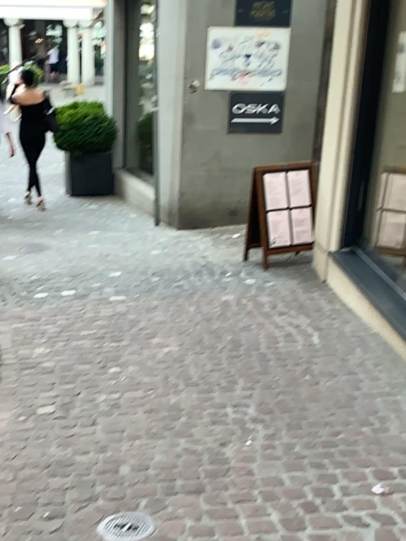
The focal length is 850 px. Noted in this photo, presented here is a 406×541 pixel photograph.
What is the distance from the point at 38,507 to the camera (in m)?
3.07

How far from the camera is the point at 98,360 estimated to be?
4782 mm

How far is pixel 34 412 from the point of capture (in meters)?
4.01

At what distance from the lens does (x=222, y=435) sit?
3.75m

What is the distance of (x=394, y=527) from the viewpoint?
2971 millimetres

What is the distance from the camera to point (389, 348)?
4.98 metres

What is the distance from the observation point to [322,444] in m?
3.67
